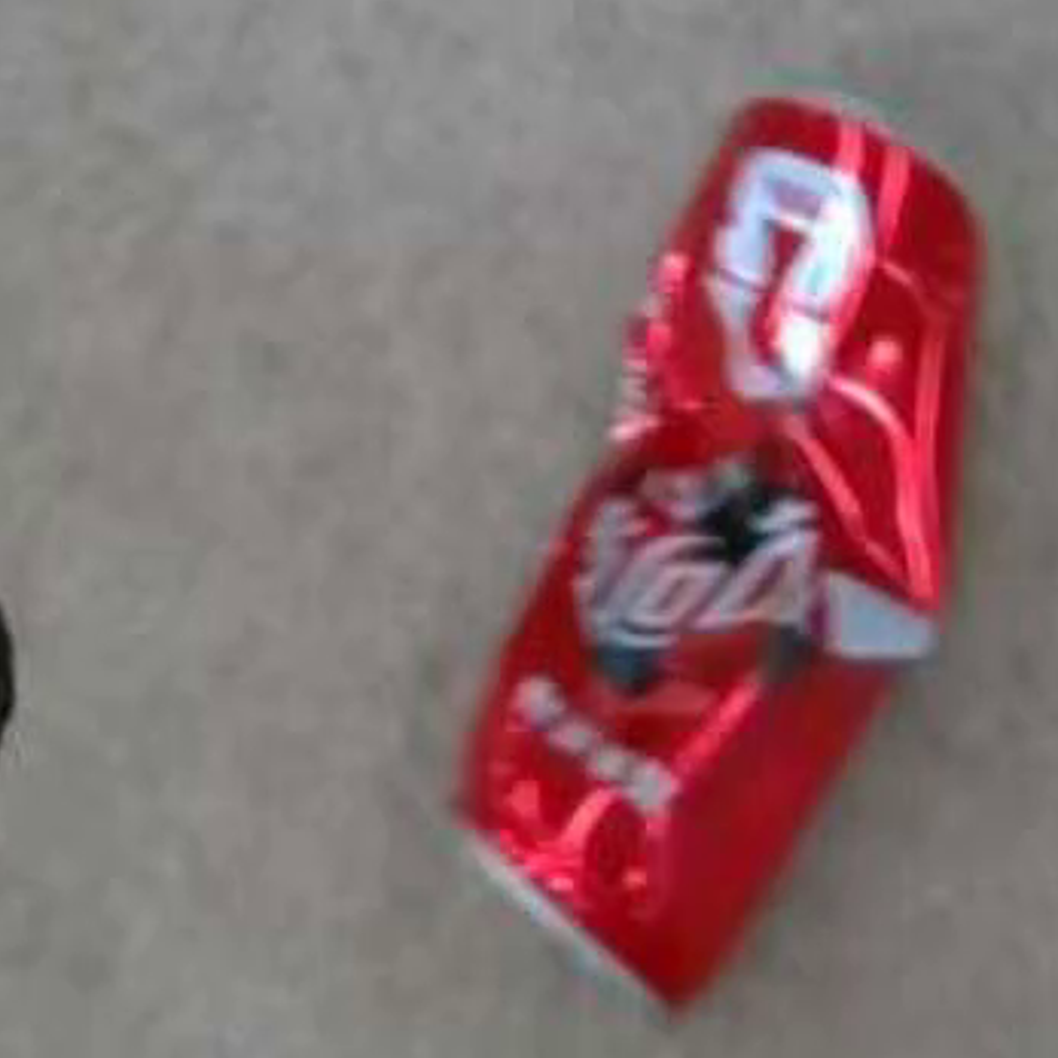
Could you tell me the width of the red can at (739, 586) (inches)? 2.7 in
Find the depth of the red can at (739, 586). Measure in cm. 27.2 cm
